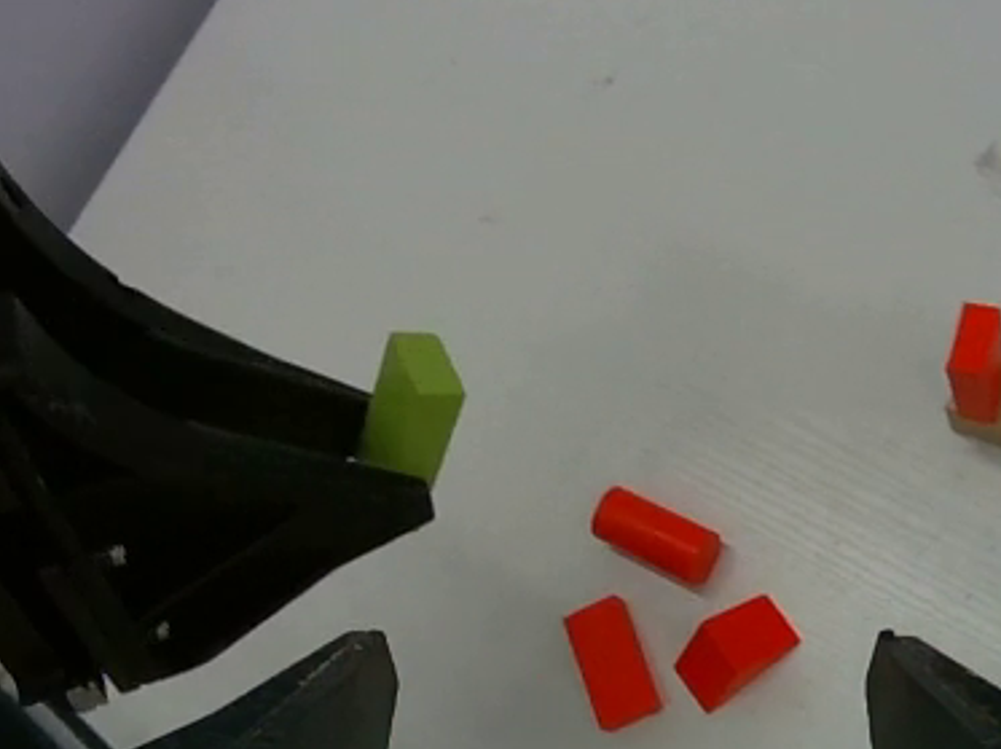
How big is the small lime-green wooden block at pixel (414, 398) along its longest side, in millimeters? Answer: 36 mm.
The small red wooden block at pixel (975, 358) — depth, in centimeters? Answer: 34.2 cm.
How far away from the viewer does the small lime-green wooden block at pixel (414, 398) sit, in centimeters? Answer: 26.2 cm.
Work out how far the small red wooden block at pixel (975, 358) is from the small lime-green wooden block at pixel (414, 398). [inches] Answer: 7.3 in.
